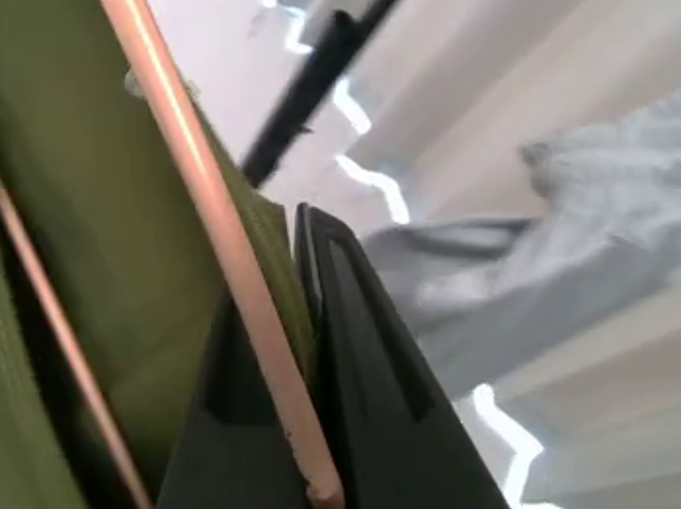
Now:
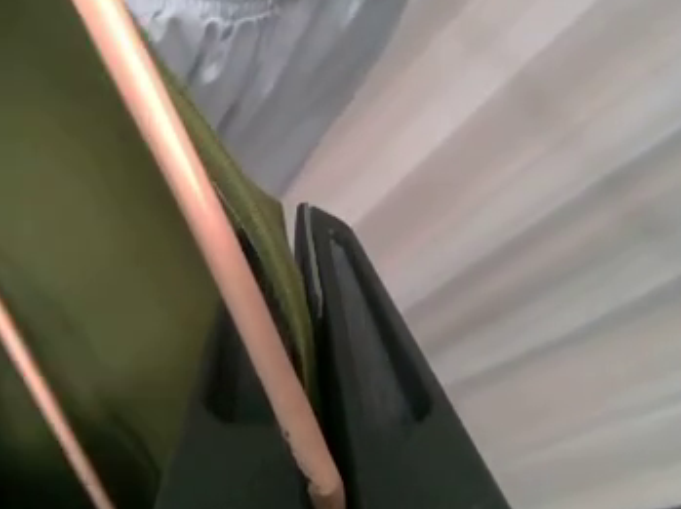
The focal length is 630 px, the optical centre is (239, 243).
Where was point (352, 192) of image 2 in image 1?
[641, 323]
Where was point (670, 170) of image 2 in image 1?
out of view
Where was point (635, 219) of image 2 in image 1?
out of view
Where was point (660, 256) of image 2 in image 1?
out of view
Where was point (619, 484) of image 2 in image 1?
out of view
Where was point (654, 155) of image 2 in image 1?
out of view
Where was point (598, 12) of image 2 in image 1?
out of view
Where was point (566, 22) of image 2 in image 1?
out of view
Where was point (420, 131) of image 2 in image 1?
out of view
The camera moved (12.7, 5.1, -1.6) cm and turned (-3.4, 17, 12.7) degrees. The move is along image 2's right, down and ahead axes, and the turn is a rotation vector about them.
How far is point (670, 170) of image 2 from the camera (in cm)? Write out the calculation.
In image 1: out of view, so can't triangulate
Depth by eye ~ 81.5 cm
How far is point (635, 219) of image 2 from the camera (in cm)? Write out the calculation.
In image 1: out of view, so can't triangulate
Depth by eye ~ 86.8 cm
